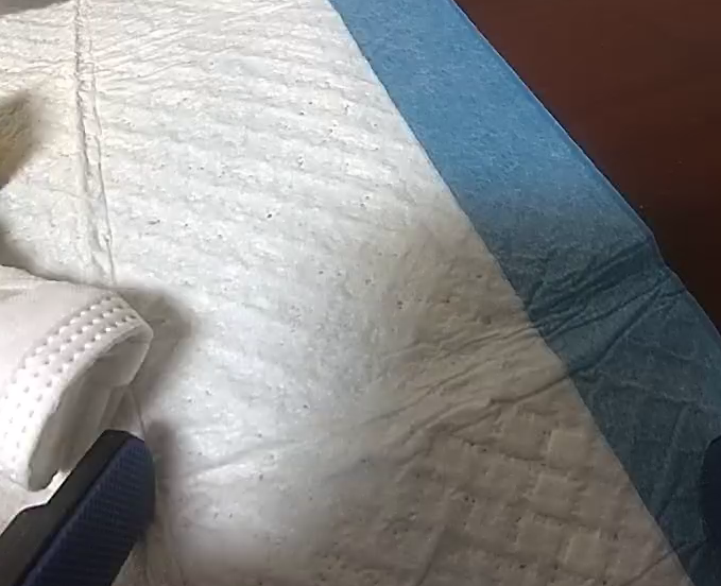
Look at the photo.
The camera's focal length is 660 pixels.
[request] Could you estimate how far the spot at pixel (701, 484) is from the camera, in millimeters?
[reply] 105 mm.
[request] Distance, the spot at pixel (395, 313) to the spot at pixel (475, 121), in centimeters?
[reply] 6 cm.
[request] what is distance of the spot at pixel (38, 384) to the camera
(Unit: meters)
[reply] 0.10 m.
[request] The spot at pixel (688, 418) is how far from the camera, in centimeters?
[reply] 11 cm.
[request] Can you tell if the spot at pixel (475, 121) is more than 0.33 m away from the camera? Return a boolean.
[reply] False
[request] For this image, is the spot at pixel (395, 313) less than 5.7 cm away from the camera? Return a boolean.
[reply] False
